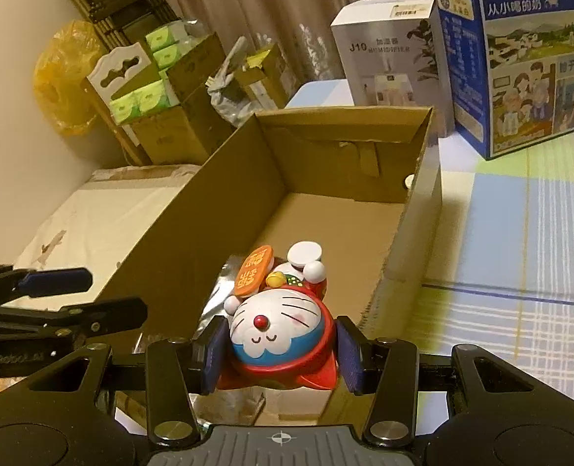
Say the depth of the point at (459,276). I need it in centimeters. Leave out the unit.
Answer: 33.0
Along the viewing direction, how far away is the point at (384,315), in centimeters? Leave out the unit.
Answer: 22.2
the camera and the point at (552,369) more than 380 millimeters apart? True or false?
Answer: False
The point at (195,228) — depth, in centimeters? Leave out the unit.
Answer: 36.5
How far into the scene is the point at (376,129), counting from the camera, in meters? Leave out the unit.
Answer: 0.354
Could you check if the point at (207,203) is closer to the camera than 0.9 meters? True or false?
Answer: True
